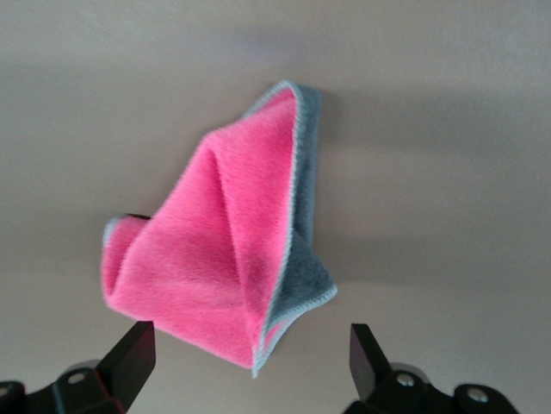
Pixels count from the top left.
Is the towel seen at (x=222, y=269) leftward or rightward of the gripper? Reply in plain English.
Horizontally, the towel seen at (x=222, y=269) is offset from the gripper to the left.

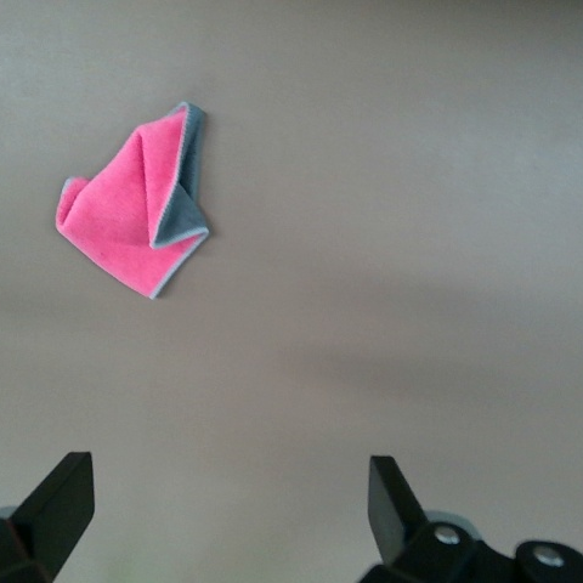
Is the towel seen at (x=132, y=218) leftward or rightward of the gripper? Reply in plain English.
Horizontally, the towel seen at (x=132, y=218) is offset from the gripper to the left.

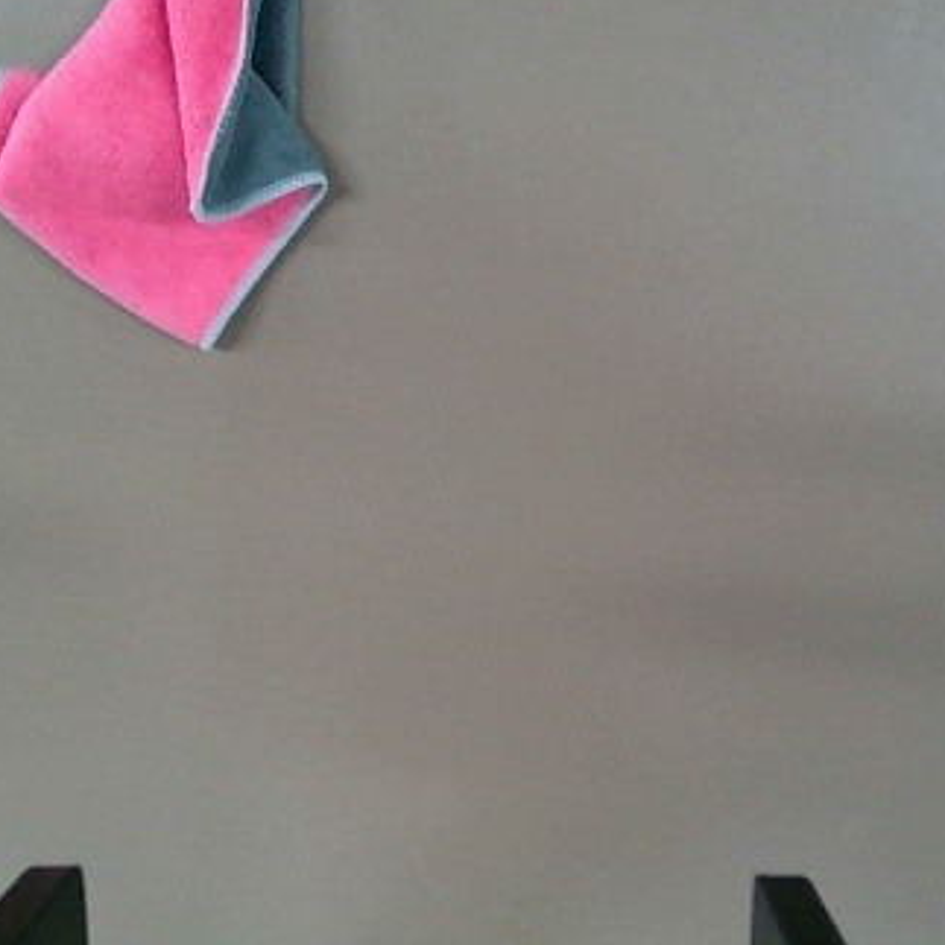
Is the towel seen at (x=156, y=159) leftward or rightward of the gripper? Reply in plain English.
Horizontally, the towel seen at (x=156, y=159) is offset from the gripper to the left.

